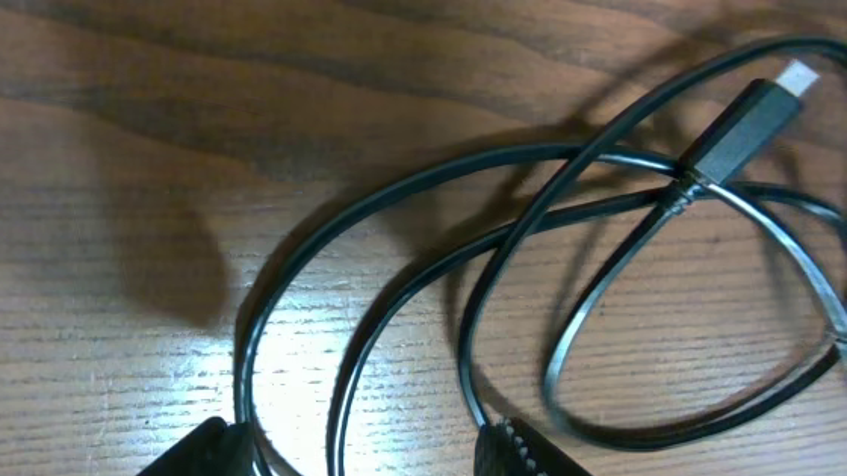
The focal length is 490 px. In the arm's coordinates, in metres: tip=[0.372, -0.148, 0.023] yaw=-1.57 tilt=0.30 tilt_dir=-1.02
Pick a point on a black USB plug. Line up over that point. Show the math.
Black USB plug: at (764, 108)
Where the gripper would land: (331, 369)
Offset right in the image ≈ 0.109 m
Offset up in the image ≈ 0.065 m
Image right, in the arm's axes = (cos(yaw), sin(yaw)) = (cos(-1.57), sin(-1.57)) = (0.001, -1.000)
Image up, in the arm's axes = (-sin(yaw), cos(yaw)) = (1.000, 0.001)
Move = offset right × image right + offset up × image up = 0.109 × (0.001, -1.000) + 0.065 × (1.000, 0.001) = (0.065, -0.109) m
Target = tip + move = (0.372, -0.148) + (0.065, -0.109) = (0.437, -0.257) m
Length of the move = √(0.065² + (-0.109)²) = 0.127 m
Already lined up (within 0.02 m)? 0.127 ≥ 0.02, so no
